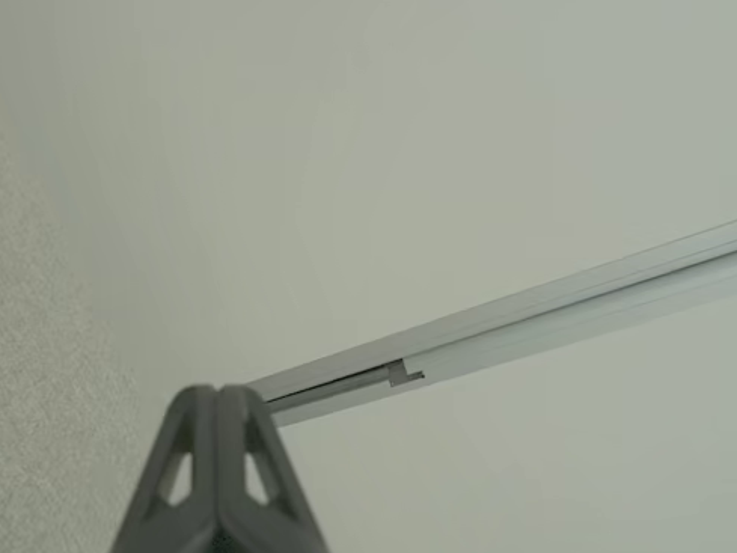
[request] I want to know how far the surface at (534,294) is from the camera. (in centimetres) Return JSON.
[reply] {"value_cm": 72.7}
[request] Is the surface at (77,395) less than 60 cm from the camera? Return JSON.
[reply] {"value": true}
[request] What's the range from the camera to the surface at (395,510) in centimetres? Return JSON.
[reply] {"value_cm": 80.4}
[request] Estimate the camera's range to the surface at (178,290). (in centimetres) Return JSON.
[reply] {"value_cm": 70.9}
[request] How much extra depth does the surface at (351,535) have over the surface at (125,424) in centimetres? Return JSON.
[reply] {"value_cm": 45.7}
